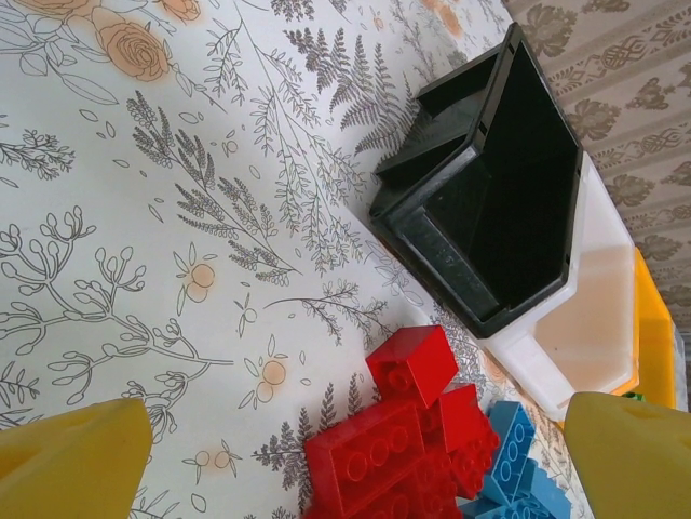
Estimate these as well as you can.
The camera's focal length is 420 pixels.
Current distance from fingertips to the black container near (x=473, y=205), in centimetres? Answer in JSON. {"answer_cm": 29}
